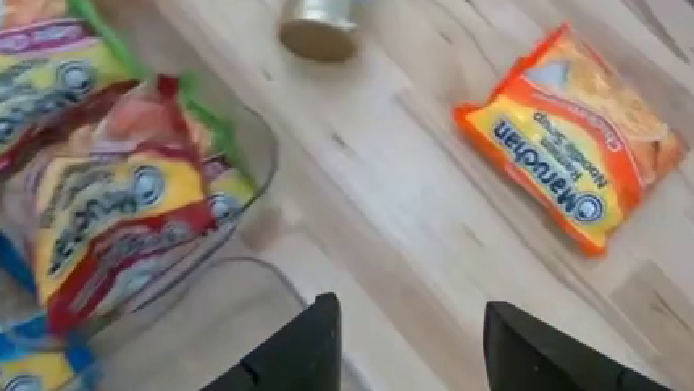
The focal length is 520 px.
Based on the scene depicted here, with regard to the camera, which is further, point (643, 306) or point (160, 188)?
point (643, 306)

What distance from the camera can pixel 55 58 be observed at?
322mm

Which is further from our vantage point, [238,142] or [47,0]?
[238,142]

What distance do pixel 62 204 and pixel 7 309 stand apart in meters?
0.105

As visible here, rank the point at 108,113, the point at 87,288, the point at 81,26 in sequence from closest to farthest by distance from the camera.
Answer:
the point at 87,288, the point at 108,113, the point at 81,26

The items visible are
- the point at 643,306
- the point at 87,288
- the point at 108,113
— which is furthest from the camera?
the point at 643,306

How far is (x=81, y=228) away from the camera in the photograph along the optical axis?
0.918 feet

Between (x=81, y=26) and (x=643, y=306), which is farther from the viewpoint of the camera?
(x=643, y=306)

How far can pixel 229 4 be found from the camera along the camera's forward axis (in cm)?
42.5

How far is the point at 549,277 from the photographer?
37.0cm

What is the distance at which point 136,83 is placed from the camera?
13.40 inches

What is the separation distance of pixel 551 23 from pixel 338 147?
0.198 metres

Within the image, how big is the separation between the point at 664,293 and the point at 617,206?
79mm

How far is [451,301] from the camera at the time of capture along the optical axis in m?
0.366

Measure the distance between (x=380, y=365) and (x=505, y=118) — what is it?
0.639 feet

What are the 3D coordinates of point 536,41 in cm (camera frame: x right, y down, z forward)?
(15.0, -12.1, 41.5)

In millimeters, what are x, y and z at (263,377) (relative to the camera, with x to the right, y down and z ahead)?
(-11, 24, 69)

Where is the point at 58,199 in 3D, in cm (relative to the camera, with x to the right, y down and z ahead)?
(-15.0, 0.3, 27.9)

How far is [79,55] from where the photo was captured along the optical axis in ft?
1.072

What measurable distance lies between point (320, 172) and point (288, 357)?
31.8 cm

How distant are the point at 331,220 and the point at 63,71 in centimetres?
19.1

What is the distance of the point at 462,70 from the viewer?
409 millimetres

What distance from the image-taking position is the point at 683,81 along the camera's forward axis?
15.97 inches
